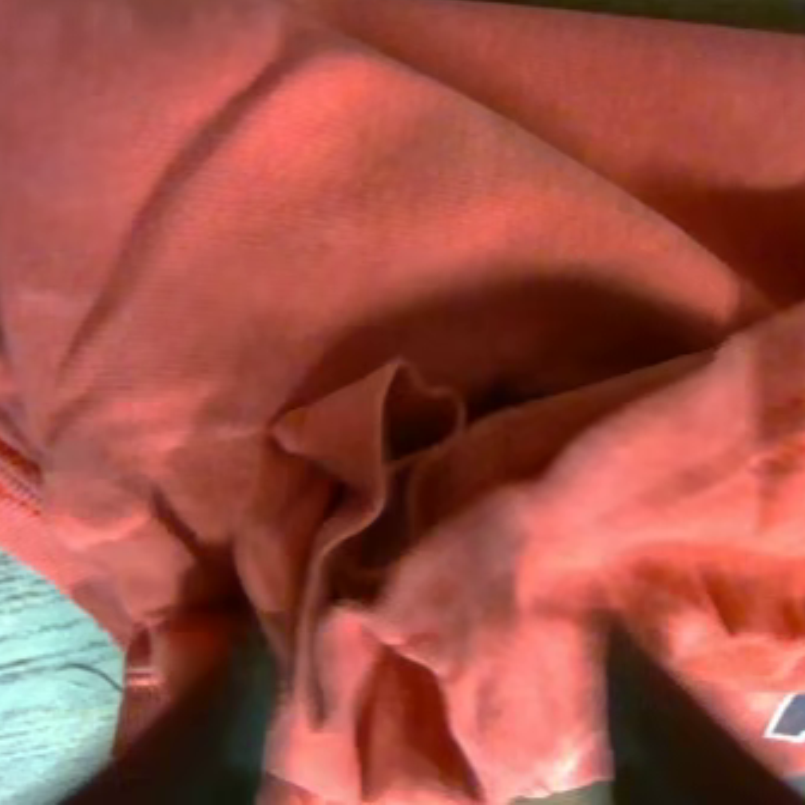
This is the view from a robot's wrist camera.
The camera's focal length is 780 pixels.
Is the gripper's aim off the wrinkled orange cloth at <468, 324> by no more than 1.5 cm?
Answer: no
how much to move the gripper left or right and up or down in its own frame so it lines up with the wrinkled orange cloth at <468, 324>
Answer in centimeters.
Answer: right 0.4 cm, up 3.2 cm
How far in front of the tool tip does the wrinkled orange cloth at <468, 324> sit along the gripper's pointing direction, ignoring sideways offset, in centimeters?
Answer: ~2.8 cm
